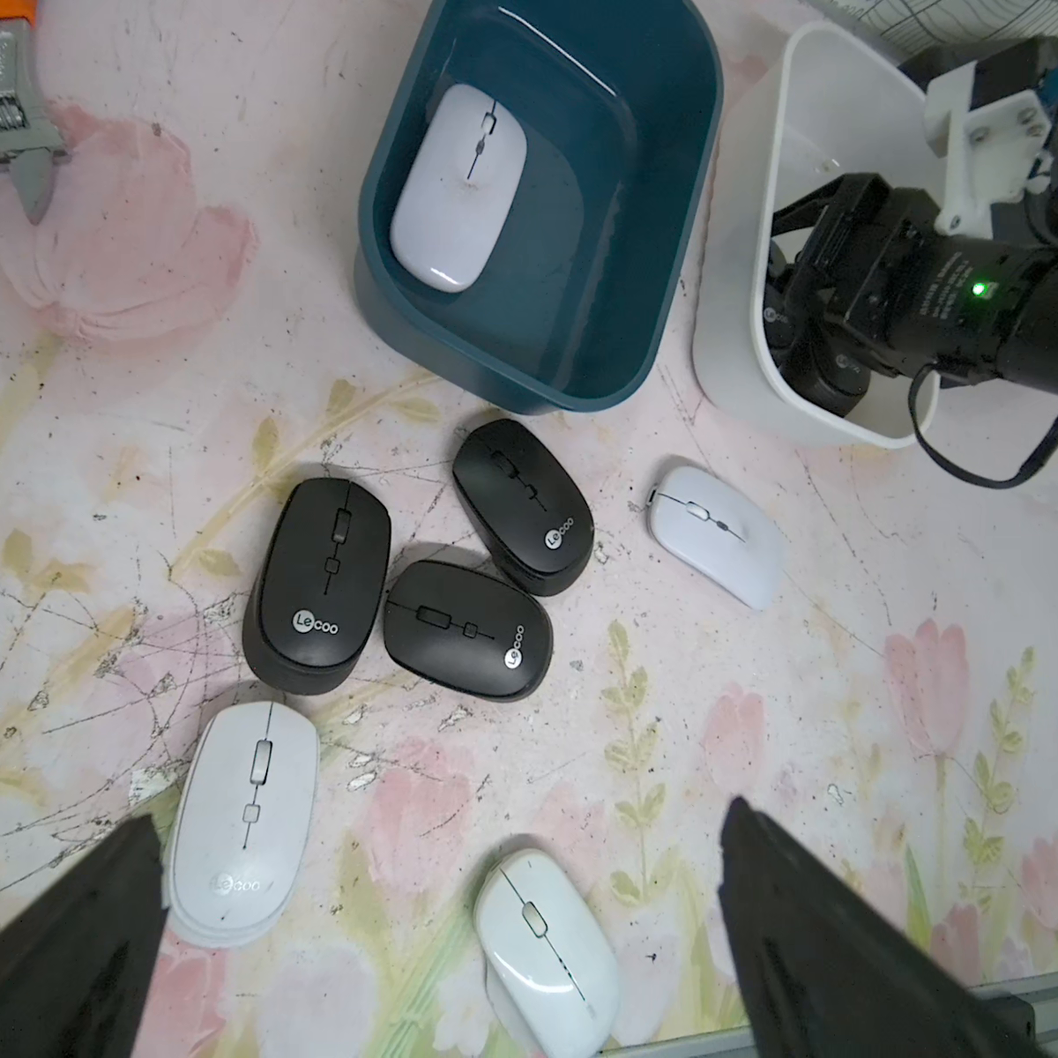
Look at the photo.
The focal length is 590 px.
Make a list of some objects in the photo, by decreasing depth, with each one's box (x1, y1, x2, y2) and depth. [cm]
- white plastic bin: [693, 22, 944, 448]; 42.8 cm
- blue plastic bin: [354, 0, 722, 414]; 38.5 cm
- white computer mouse: [647, 466, 785, 610]; 36.6 cm
- black computer mouse: [453, 419, 594, 596]; 31.6 cm
- white computer mouse: [390, 84, 526, 293]; 31.3 cm
- white computer mouse: [474, 849, 620, 1058]; 30.3 cm
- black computer mouse: [383, 560, 553, 701]; 30.0 cm
- black computer mouse: [242, 478, 391, 695]; 27.0 cm
- white computer mouse: [168, 701, 320, 949]; 25.3 cm

